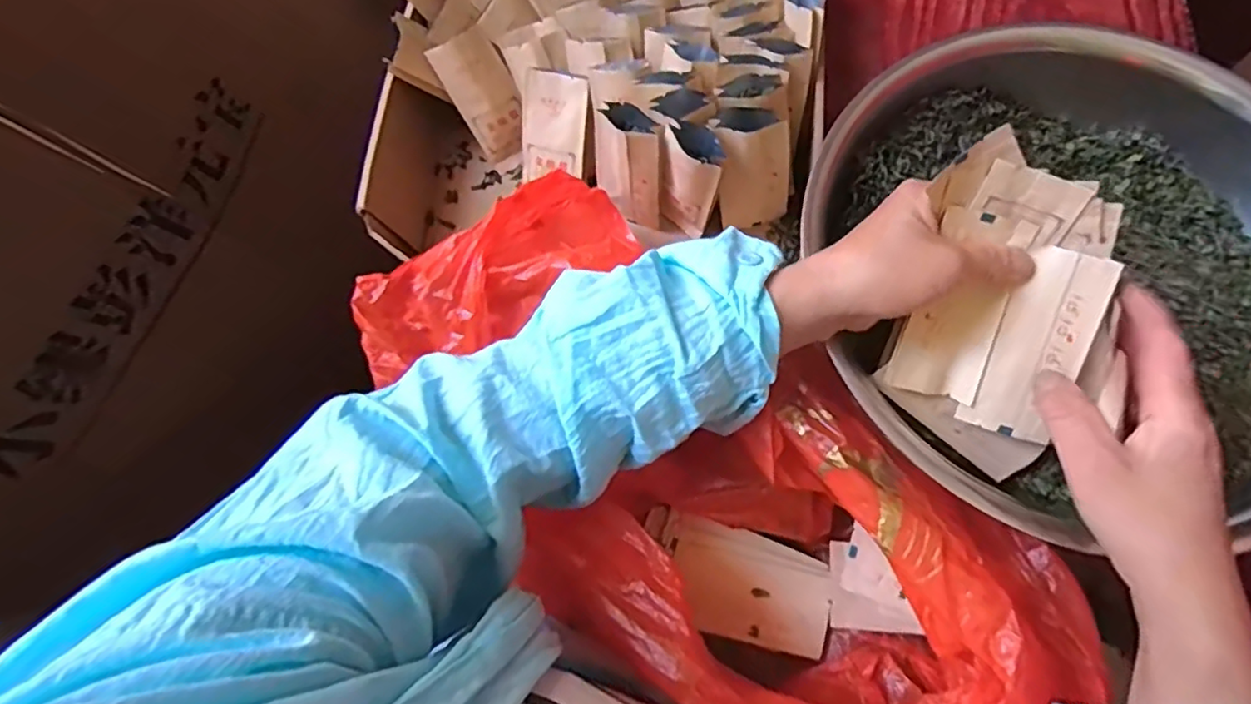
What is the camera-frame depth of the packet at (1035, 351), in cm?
34.4
